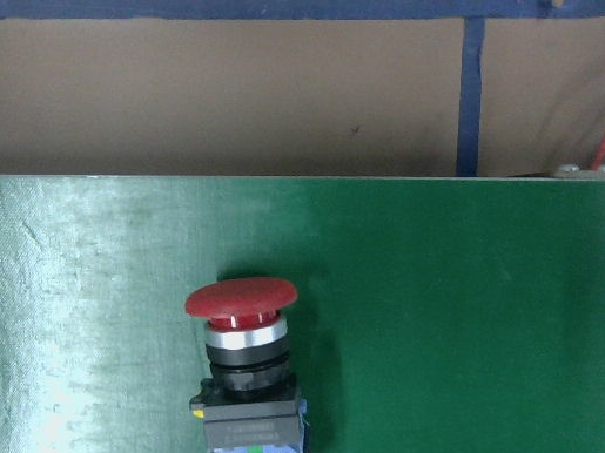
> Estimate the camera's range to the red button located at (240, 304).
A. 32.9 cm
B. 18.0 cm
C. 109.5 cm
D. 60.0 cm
B
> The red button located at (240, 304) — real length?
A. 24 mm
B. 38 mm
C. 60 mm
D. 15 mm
B
